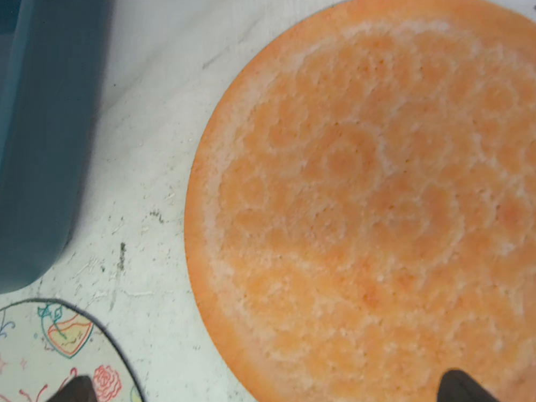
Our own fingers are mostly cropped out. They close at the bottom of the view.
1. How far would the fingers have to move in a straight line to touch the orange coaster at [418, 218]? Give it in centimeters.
12 centimeters away.
